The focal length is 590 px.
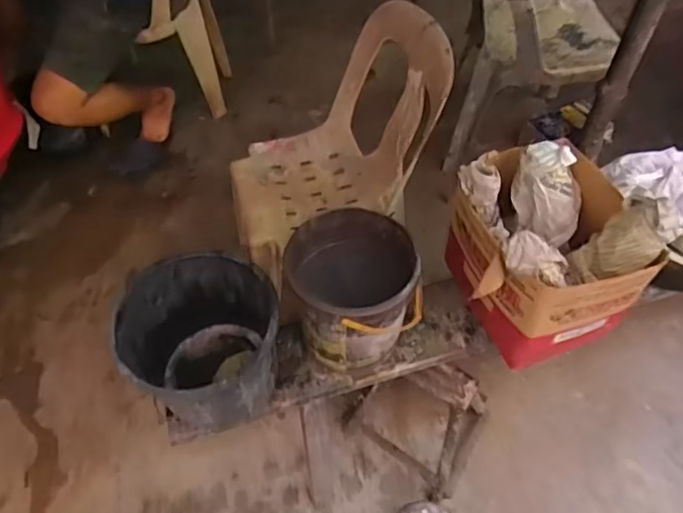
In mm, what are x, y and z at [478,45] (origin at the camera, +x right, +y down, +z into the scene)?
(402, -619, 1743)

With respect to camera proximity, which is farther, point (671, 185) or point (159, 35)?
point (159, 35)

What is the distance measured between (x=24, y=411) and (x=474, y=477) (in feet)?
3.796

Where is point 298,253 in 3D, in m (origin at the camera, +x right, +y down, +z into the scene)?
(-0.076, -0.005, 1.057)

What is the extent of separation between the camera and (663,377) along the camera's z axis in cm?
154.0

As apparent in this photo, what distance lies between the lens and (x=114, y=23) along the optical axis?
5.472 ft

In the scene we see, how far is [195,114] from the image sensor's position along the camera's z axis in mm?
2061

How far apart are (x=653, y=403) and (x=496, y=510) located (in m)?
0.498

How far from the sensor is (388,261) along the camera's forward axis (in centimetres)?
111.9

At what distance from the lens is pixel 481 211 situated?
1.039 metres

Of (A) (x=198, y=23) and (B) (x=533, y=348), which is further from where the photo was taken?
(A) (x=198, y=23)

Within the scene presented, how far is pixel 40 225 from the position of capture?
1866 millimetres

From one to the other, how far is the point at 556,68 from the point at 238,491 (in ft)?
4.624

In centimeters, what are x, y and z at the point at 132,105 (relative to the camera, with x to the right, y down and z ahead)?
(-66.2, -47.7, 187.9)

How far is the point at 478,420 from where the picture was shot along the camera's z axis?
4.849 ft

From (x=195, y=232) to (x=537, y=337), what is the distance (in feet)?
3.599

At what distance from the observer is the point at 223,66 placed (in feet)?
7.084

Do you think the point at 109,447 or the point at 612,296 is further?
the point at 109,447

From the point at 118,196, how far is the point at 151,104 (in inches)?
14.03

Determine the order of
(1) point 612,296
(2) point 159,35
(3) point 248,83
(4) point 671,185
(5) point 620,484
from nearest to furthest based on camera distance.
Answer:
(1) point 612,296, (4) point 671,185, (5) point 620,484, (2) point 159,35, (3) point 248,83

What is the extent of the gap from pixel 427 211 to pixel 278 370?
942 millimetres

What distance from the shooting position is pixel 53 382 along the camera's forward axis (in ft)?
5.179

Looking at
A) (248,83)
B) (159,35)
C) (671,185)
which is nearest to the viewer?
(671,185)
